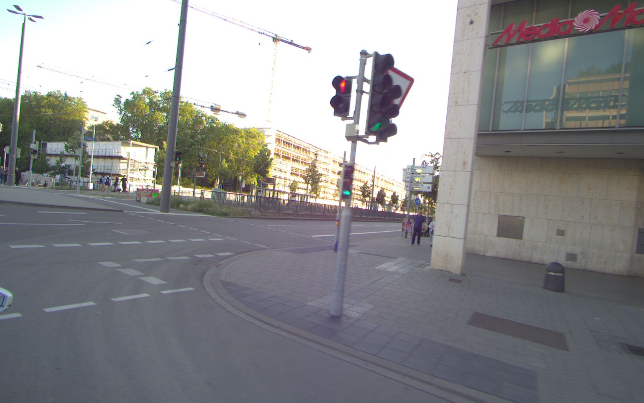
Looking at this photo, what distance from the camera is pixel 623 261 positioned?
12.1 meters

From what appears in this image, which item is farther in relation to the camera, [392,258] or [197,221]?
[197,221]

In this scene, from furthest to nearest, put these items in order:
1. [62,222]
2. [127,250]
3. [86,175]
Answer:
[86,175] > [62,222] > [127,250]

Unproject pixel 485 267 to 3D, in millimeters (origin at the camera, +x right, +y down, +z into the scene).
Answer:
(5423, 1828, 11084)

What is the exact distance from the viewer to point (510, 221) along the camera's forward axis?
545 inches

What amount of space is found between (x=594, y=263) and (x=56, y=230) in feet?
58.5

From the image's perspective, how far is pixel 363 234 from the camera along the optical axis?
844 inches

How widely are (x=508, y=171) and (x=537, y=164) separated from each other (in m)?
1.05

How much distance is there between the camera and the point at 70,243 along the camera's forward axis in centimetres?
754

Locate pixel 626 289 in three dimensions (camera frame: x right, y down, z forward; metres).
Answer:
(8.73, 2.18, 9.53)

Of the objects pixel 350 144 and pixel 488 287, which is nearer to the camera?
pixel 350 144

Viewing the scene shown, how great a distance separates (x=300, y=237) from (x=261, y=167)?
1962cm

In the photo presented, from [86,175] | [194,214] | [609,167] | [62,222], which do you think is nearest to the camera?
[62,222]

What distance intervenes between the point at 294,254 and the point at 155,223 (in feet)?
21.6

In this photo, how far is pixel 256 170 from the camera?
34.0 meters

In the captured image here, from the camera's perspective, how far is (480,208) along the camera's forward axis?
14.4 meters

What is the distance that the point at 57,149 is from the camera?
68.7 m

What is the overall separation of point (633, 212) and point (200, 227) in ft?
53.9

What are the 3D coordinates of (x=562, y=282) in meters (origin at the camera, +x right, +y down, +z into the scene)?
(5.99, 1.74, 8.30)

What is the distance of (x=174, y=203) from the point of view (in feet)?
75.3

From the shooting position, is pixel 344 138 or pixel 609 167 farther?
pixel 609 167

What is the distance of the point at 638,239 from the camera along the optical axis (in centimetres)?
1206

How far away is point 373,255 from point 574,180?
8608 mm
